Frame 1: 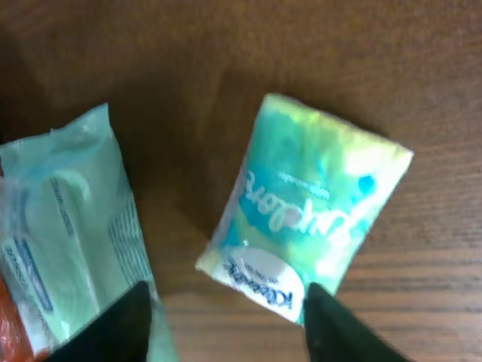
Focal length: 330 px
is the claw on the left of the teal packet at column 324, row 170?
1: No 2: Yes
2
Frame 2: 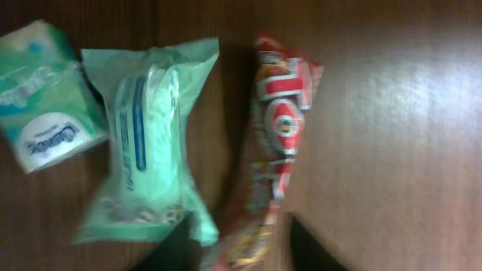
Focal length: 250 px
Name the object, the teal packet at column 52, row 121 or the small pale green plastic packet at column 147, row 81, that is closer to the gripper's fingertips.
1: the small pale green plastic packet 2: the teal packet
1
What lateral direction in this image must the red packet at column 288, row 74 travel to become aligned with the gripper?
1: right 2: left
2
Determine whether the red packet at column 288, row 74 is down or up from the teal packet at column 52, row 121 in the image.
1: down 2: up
2
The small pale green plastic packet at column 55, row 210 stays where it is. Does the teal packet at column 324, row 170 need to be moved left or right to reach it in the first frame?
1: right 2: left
2
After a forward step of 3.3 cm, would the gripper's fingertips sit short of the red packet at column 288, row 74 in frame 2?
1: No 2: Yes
2
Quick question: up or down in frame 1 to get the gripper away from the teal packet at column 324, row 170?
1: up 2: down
2
